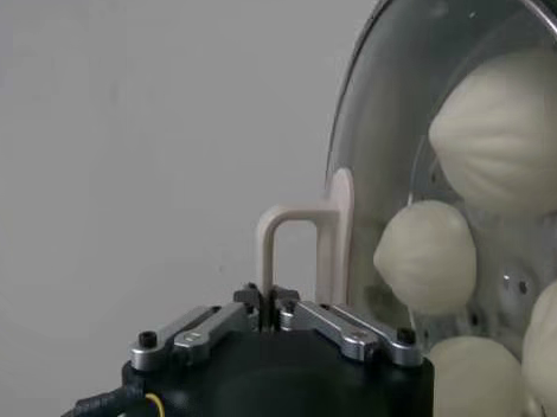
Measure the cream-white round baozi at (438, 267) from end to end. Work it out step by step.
Physical size ≈ 7.1 cm
Edge pixels: (398, 213), (465, 304)
Size in pixels = √((465 - 398)² + (304 - 213)²) = 113 px
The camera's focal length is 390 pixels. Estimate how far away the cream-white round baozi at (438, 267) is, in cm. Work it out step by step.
Distance from the camera = focal length × physical size / size in pixels = 390 × 7.1 / 113 = 24.5 cm
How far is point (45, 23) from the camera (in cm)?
48.1
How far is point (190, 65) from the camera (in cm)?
48.2
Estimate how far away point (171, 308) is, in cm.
51.5
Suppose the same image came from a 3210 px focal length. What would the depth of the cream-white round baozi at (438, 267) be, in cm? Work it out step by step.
Distance from the camera = focal length × physical size / size in pixels = 3210 × 7.1 / 113 = 201.7 cm
